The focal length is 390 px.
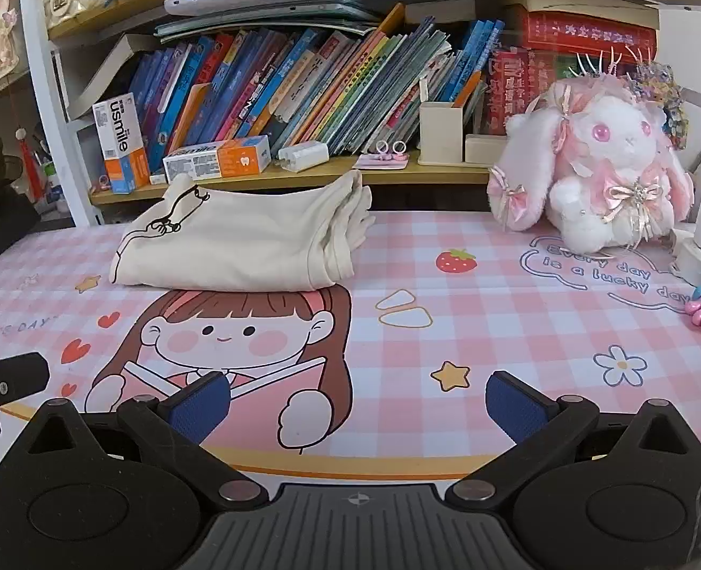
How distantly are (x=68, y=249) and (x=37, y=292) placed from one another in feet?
0.365

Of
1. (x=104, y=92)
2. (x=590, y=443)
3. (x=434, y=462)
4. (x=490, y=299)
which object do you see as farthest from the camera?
(x=104, y=92)

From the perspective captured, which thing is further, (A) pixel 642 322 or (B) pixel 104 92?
(B) pixel 104 92

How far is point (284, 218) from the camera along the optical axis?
38.4 centimetres

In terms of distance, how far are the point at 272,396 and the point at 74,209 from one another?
0.527 m

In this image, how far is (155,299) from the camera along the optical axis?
0.351 metres

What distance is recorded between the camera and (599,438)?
0.231ft

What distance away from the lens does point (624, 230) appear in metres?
0.311

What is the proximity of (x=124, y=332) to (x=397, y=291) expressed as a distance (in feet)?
0.799

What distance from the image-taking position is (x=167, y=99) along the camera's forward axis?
0.494 m

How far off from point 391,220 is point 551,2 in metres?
0.346

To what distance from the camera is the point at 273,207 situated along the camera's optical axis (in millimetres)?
408

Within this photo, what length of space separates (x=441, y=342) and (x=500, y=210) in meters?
0.192

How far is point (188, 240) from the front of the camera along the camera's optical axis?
0.346 metres

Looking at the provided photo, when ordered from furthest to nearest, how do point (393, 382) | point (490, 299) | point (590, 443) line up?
point (490, 299)
point (393, 382)
point (590, 443)

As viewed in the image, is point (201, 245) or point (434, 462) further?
point (201, 245)

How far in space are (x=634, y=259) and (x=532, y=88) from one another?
23.9 centimetres

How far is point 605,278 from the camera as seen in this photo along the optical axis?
1.022 feet

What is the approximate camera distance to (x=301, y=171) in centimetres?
48.7

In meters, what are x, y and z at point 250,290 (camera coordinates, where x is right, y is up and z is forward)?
(-0.086, -0.005, 0.336)

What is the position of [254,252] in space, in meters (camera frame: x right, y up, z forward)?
(-0.081, 0.027, 0.329)

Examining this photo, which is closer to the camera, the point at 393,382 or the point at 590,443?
the point at 590,443

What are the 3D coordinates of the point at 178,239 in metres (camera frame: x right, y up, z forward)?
(-0.163, 0.043, 0.352)
